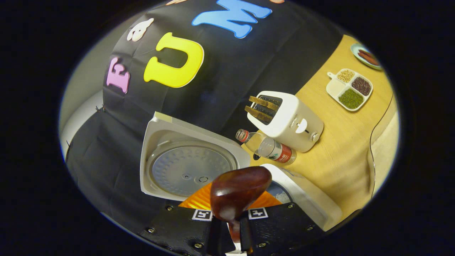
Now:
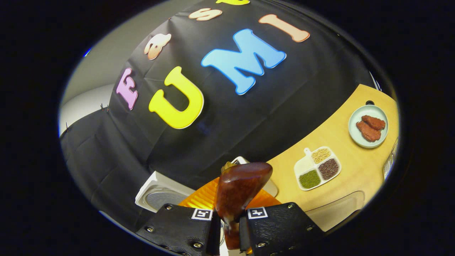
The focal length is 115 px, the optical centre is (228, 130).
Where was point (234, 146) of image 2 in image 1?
[249, 90]
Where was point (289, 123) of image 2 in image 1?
[299, 60]
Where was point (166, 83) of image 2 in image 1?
[158, 48]
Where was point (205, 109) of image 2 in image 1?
[207, 57]
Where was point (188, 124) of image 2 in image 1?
[192, 77]
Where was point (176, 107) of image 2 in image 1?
[174, 66]
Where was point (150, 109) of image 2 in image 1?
[146, 79]
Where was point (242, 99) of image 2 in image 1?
[243, 42]
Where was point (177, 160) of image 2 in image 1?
hidden
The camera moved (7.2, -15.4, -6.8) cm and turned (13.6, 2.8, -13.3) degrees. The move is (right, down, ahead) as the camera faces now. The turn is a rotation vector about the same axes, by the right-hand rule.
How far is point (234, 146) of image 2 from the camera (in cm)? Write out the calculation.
In image 1: (249, 90)
Lens distortion: too large to triangulate
Depth ≈ 61.5 cm
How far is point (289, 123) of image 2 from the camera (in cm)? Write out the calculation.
In image 1: (299, 60)
Lens distortion: too large to triangulate
Depth ≈ 52.1 cm
